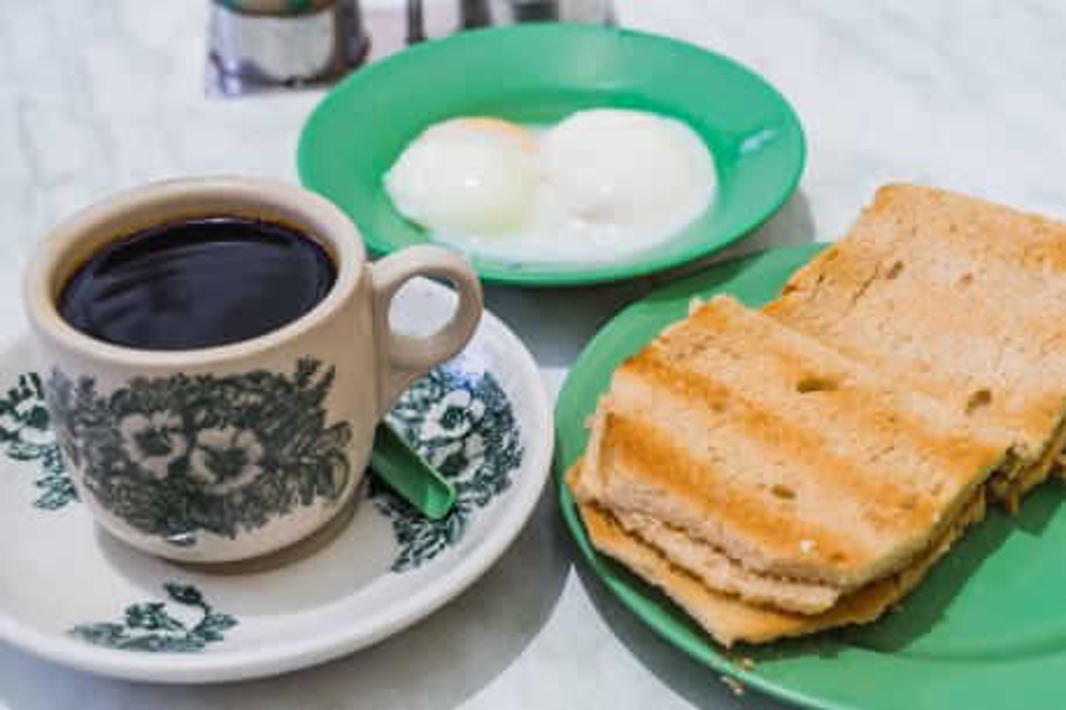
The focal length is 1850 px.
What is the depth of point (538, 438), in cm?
44.5
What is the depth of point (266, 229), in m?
0.434
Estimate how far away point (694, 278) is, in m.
0.516
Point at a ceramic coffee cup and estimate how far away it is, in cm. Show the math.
Position in the image: (238, 396)
Edge pixels: (61, 448), (480, 289)
Size in pixels = √((480 − 61)² + (448 − 289)²) = 448 px
Actual size ≈ 10.0 cm
Depth = focal length × actual size / size in pixels = 1850 × 10.0 / 448 = 41.3 cm
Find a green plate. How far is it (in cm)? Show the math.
Position in the image: (550, 98)
Edge pixels: (308, 122), (801, 136)
Size in pixels = √((801 − 308)² + (136 − 122)²) = 493 px
Actual size ≈ 16.1 cm
Depth = focal length × actual size / size in pixels = 1850 × 16.1 / 493 = 60.4 cm
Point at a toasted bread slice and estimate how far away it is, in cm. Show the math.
Position in the image: (783, 450)
Edge pixels: (601, 408), (969, 497)
Size in pixels = √((969 − 601)² + (497 − 408)²) = 379 px
Actual size ≈ 9.0 cm
Depth = focal length × actual size / size in pixels = 1850 × 9.0 / 379 = 43.9 cm
